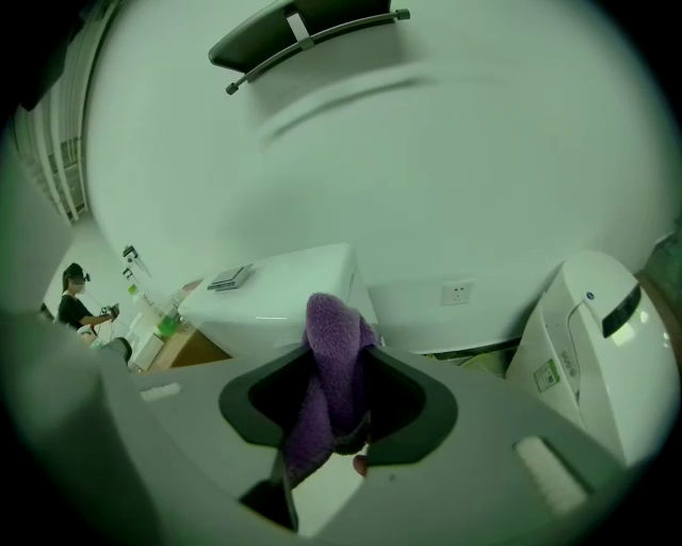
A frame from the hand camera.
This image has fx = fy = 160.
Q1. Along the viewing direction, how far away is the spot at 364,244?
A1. 14.1 in.

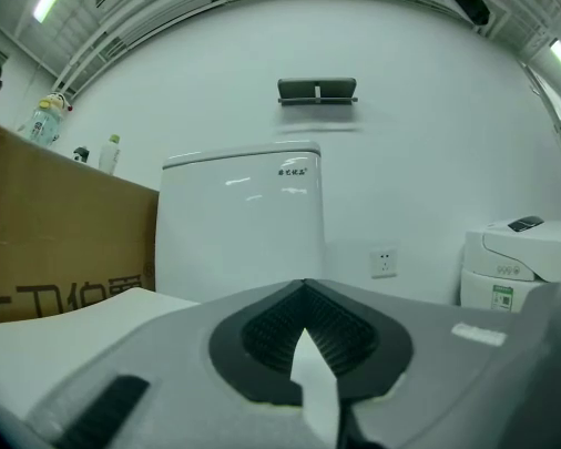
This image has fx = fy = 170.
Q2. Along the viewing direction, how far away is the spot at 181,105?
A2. 25.8 in.

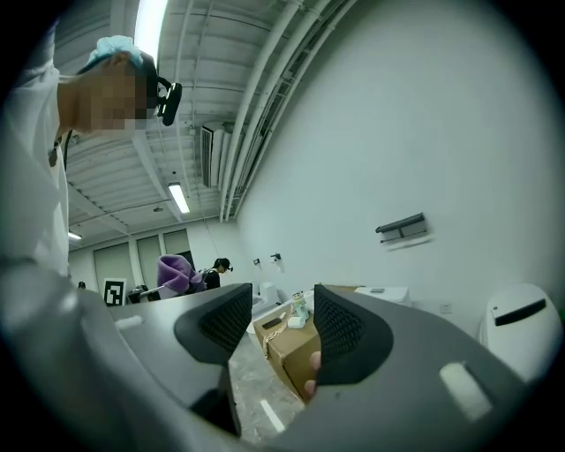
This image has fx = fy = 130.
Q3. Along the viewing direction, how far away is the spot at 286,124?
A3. 51.2 in.

